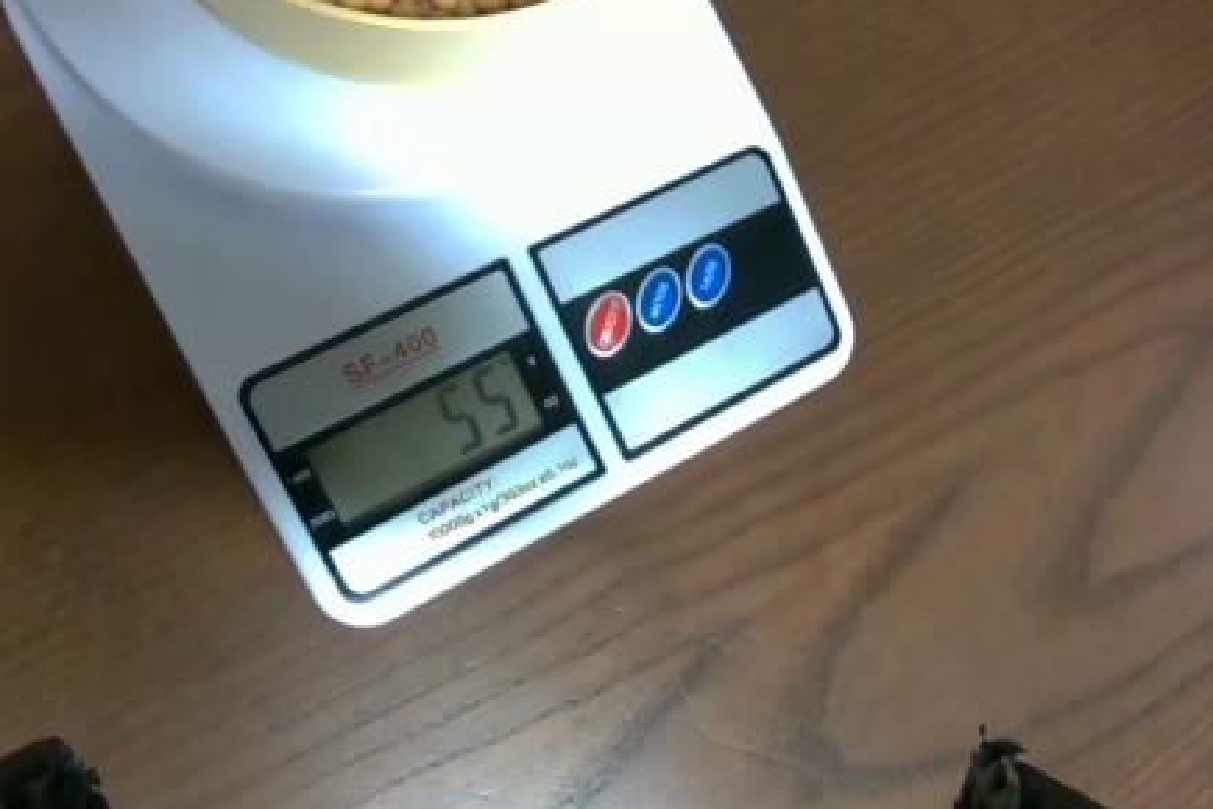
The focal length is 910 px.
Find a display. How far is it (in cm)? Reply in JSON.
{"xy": [380, 461], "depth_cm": 20.3}
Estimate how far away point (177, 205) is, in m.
0.19
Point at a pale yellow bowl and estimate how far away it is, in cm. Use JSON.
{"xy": [361, 46], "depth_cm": 15.4}
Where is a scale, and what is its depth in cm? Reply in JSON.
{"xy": [486, 269], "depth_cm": 20.8}
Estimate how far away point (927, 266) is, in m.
0.26
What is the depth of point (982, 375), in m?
0.26
